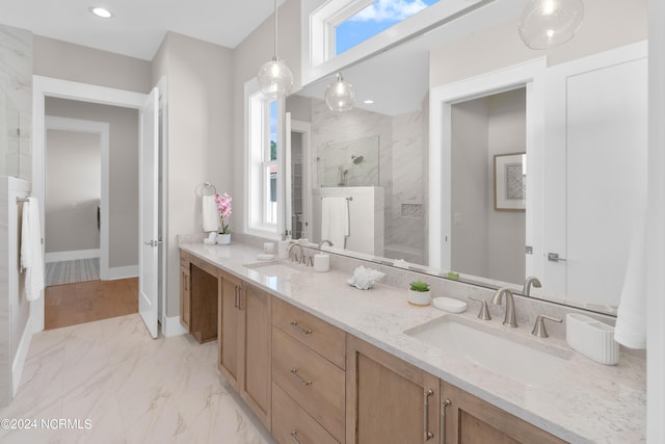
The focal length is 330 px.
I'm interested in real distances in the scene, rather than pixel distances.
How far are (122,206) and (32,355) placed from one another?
3171mm

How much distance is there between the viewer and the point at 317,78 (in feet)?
7.73

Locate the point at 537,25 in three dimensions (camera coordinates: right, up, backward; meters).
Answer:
(0.62, 0.60, -1.00)

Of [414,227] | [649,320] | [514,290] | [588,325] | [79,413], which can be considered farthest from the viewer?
[79,413]

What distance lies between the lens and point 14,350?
2.27m

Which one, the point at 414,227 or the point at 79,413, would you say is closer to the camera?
the point at 414,227

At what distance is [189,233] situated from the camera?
3305 mm

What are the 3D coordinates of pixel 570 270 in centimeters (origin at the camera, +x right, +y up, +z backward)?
(83, -17, -115)

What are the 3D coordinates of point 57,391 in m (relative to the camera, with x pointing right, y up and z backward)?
(-1.85, -1.14, -2.23)

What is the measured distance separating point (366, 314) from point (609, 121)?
1.04 meters

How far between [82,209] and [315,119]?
644 centimetres

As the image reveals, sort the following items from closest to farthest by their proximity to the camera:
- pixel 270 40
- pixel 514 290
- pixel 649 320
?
pixel 649 320
pixel 514 290
pixel 270 40

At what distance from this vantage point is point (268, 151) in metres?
3.07

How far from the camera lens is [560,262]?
3.85ft

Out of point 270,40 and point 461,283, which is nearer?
point 461,283

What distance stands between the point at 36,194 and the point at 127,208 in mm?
2361

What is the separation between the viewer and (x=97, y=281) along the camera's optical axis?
17.0 ft

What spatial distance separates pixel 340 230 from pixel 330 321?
960mm

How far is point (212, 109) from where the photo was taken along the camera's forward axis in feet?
11.3

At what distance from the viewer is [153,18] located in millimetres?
2924

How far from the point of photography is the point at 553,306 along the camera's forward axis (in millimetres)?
1135

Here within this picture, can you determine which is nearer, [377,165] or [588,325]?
[588,325]

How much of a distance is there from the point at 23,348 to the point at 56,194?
486 centimetres
